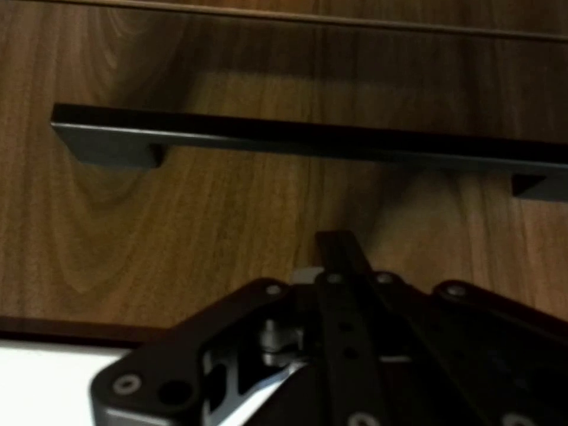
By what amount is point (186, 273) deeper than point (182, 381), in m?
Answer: ~0.085 meters
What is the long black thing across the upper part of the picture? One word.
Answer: Handle
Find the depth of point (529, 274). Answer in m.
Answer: ~0.187 meters
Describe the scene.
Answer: A dark robot gripper reaches in from the bottom of the picture towards a brown wood-grain drawer or cabinet front. A long black bar is mounted across the wood. A bright white area shows at the lower left.
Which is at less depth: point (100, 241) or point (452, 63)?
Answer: point (100, 241)
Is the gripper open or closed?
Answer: It looks closed.
